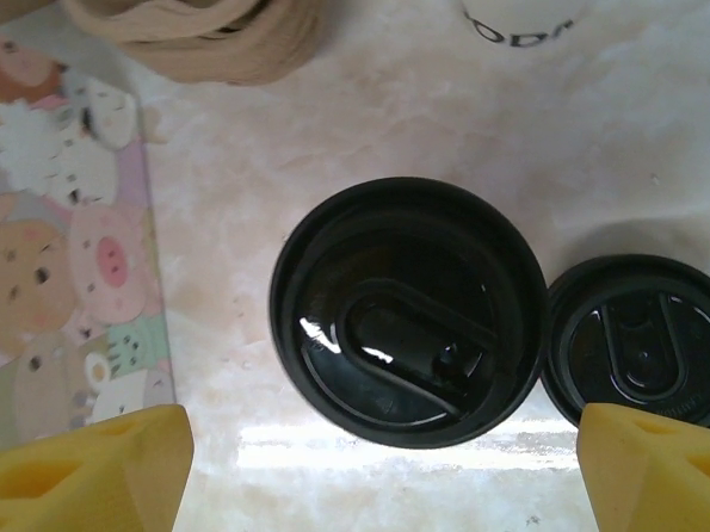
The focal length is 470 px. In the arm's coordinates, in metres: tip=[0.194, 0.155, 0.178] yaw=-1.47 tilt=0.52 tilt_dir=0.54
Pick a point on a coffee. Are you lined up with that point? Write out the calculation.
Coffee: pixel (406, 311)
Going straight down, the gripper lands at: (418, 375)
Offset right in the image ≈ -0.003 m
Offset up in the image ≈ 0.018 m
Image right, in the arm's axes = (cos(yaw), sin(yaw)) = (cos(-1.47), sin(-1.47)) = (0.101, -0.995)
Image up, in the arm's axes = (-sin(yaw), cos(yaw)) = (0.995, 0.101)
Move = offset right × image right + offset up × image up = -0.003 × (0.101, -0.995) + 0.018 × (0.995, 0.101) = (0.018, 0.005) m
New position = tip + move = (0.194, 0.155) + (0.018, 0.005) = (0.212, 0.160) m
Length of the move = √(0.018² + 0.005²) = 0.019 m
Lined up (within 0.02 m)? 0.019 < 0.02, so yes
